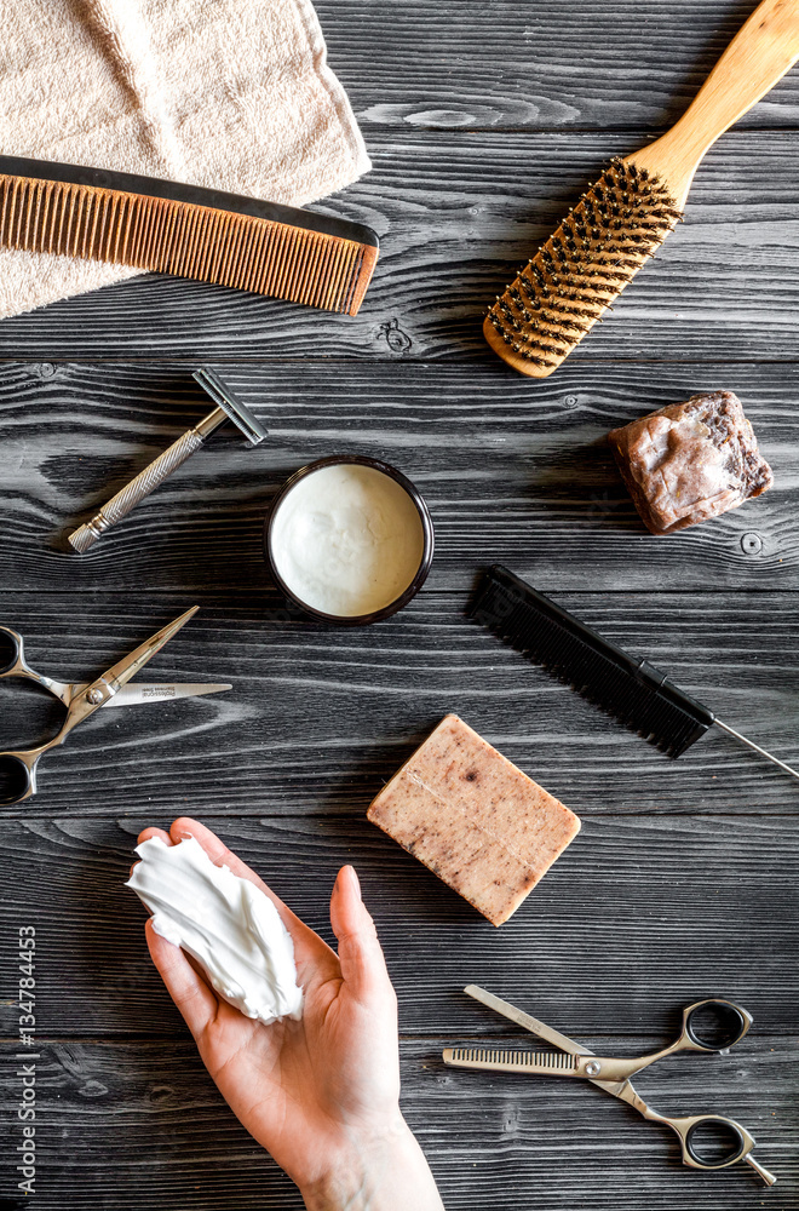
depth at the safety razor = 24 in.
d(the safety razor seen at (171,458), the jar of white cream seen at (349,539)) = 4 in.
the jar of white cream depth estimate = 23 in.
